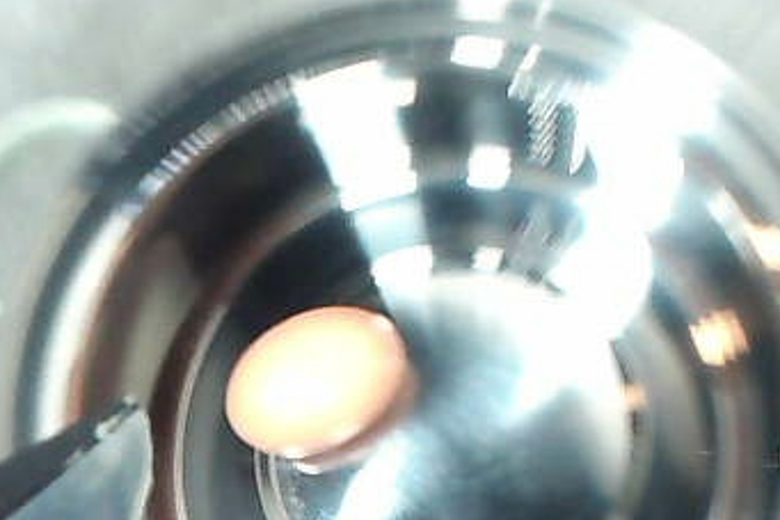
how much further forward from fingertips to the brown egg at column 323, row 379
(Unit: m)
Something like 0.163 metres.
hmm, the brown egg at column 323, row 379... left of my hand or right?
I'd say left.
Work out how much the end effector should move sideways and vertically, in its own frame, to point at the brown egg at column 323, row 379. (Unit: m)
Go 0.050 metres to the left and 0.085 metres down.
